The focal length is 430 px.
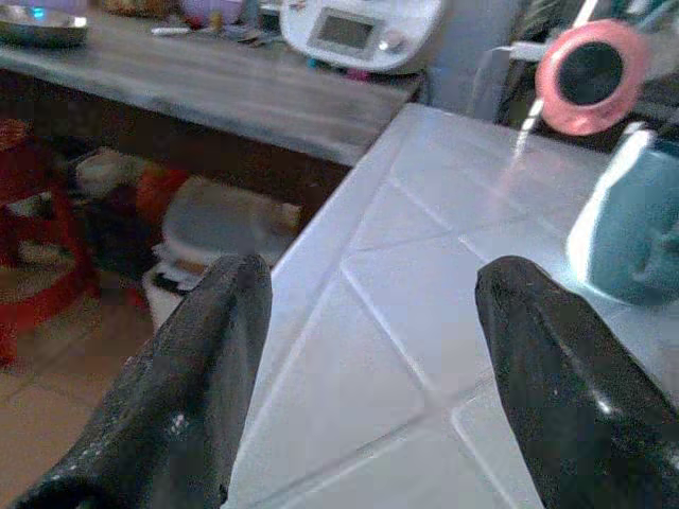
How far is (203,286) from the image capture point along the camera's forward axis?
81mm

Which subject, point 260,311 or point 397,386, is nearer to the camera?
point 260,311

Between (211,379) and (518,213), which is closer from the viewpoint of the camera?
(211,379)

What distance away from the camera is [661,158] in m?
0.228

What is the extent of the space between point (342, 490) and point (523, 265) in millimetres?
89

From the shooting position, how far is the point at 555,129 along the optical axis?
679mm

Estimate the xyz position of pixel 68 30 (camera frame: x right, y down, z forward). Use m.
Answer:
(-0.347, -0.280, 0.554)

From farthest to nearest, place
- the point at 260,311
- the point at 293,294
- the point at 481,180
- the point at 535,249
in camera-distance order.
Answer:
the point at 481,180 > the point at 535,249 > the point at 293,294 > the point at 260,311

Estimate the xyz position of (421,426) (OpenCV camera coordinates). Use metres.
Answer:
(0.030, 0.065, 0.155)

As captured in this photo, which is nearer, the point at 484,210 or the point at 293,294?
the point at 293,294

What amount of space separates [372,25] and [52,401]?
39.01 inches

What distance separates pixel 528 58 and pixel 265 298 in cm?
80.6

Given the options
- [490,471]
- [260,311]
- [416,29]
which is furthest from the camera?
[416,29]

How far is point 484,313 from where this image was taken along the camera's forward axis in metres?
0.099

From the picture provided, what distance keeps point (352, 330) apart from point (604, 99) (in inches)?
24.09

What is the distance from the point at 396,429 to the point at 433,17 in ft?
2.553

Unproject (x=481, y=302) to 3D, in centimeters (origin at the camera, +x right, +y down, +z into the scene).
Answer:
(3.3, 1.3, 10.1)

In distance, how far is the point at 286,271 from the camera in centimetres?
22.5

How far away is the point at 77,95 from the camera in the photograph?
20.30 inches

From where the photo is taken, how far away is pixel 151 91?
18.55 inches

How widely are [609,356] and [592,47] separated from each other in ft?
2.206

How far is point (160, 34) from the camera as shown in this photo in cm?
78.1

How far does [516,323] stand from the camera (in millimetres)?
81
